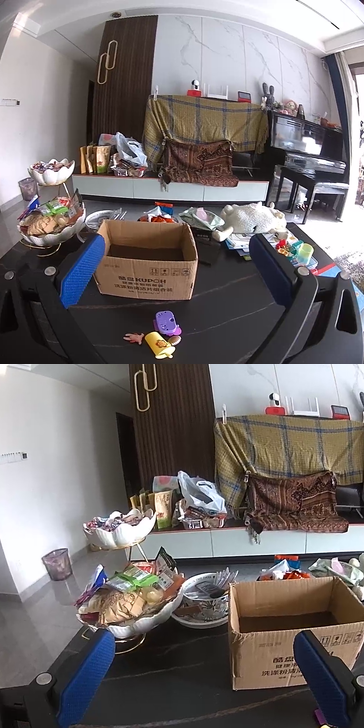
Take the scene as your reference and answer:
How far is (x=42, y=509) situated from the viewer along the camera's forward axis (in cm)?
216.3

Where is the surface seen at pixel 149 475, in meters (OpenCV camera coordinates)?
(-0.283, -0.612, 1.912)

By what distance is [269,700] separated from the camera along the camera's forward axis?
0.321 m

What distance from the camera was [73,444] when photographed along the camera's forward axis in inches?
101.86

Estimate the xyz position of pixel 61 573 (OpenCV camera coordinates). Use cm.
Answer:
(-125.3, 25.2, 214.3)

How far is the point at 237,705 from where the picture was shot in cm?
32.8

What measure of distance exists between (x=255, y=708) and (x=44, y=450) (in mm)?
2814

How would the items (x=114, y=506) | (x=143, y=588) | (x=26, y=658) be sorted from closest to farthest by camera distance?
(x=143, y=588) < (x=26, y=658) < (x=114, y=506)

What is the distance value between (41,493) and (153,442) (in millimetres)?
1338

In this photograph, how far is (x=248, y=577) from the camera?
148.4 cm

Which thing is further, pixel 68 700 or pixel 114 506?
pixel 114 506

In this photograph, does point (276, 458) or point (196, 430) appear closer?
point (276, 458)

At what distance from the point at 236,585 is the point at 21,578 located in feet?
7.162

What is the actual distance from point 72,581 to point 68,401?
2297 mm

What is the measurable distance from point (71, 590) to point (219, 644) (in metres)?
1.811

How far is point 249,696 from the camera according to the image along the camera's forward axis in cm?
34.1

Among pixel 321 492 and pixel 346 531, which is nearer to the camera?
pixel 346 531

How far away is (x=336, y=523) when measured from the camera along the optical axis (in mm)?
1336

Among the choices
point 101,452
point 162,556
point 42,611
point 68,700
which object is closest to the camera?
point 68,700

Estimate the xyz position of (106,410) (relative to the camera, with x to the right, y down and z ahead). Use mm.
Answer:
(-1305, -2307, 3290)

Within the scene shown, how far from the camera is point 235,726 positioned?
286 mm

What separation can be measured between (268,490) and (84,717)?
5.422 feet

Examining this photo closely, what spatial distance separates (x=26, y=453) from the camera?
1.851 m
